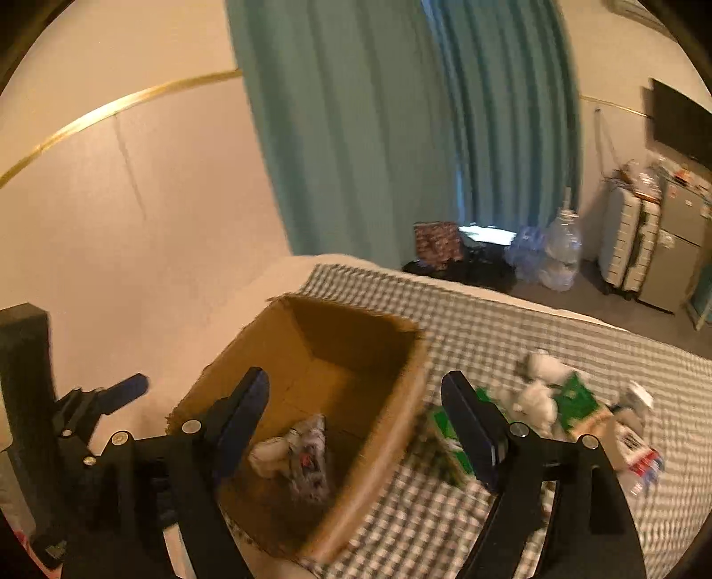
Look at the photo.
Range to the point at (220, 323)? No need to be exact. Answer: ~57 cm.
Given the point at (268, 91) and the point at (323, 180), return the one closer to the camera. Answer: The point at (268, 91).
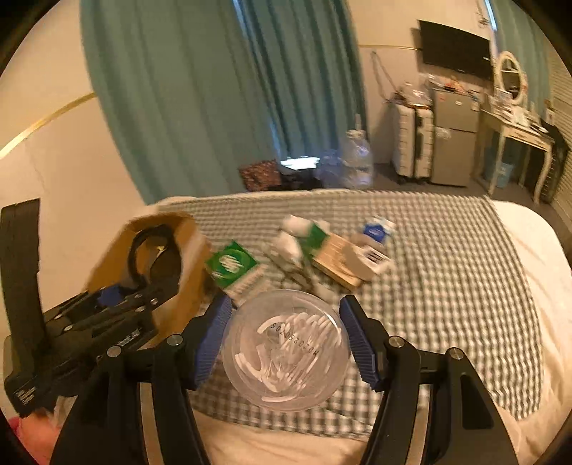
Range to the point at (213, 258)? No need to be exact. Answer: ~39 cm.
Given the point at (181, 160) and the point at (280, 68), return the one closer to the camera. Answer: The point at (181, 160).
